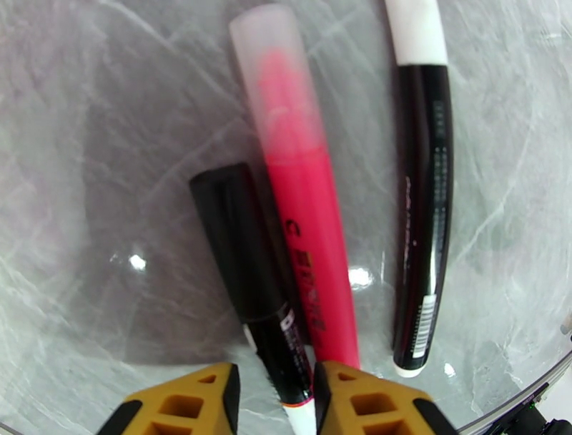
If the black-capped pen at [247, 264] is going to bump into the black-barrelled pen at [422, 214] by moving sideways, it has to move which way in the picture, left or right?
Right
Which way would you flick the black-capped pen at [247, 264], right or left from the camera's view, to shrink its gap to the black-barrelled pen at [422, 214]?
Right
